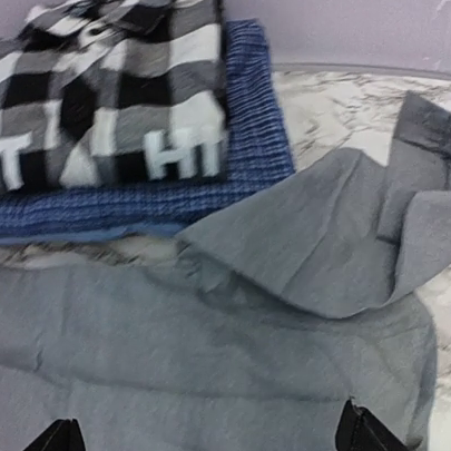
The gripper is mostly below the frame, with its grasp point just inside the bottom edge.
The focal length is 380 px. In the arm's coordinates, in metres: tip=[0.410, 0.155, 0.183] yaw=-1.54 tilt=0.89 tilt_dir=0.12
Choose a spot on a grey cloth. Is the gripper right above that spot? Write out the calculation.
Grey cloth: at (206, 371)
Spot straight below the gripper: (228, 421)
Offset right in the picture ≈ -0.015 m
Offset up in the picture ≈ 0.035 m
Picture right, in the arm's axes = (cos(yaw), sin(yaw)) = (cos(-1.54), sin(-1.54)) = (0.031, -1.000)
Picture up, in the arm's axes = (-sin(yaw), cos(yaw)) = (1.000, 0.031)
Move = offset right · picture right + offset up · picture up = -0.015 · (0.031, -1.000) + 0.035 · (1.000, 0.031) = (0.035, 0.016) m
New position = tip + move = (0.410, 0.155) + (0.035, 0.016) = (0.445, 0.171) m
Distance to move = √(0.035² + 0.016²) = 0.038 m
Lined up (within 0.02 m)? 0.038 ≥ 0.02, so no
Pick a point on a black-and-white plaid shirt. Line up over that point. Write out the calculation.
Black-and-white plaid shirt: at (105, 94)
Spot straight below the gripper: (228, 421)
Offset right in the picture ≈ -0.069 m
Offset up in the picture ≈ 0.199 m
Picture right, in the arm's axes = (cos(yaw), sin(yaw)) = (cos(-1.54), sin(-1.54)) = (0.031, -1.000)
Picture up, in the arm's axes = (-sin(yaw), cos(yaw)) = (1.000, 0.031)
Move = offset right · picture right + offset up · picture up = -0.069 · (0.031, -1.000) + 0.199 · (1.000, 0.031) = (0.197, 0.075) m
New position = tip + move = (0.410, 0.155) + (0.197, 0.075) = (0.607, 0.230) m
Distance to move = √(0.197² + 0.075²) = 0.211 m
Lined up already (within 0.02 m)? 0.211 ≥ 0.02, so no
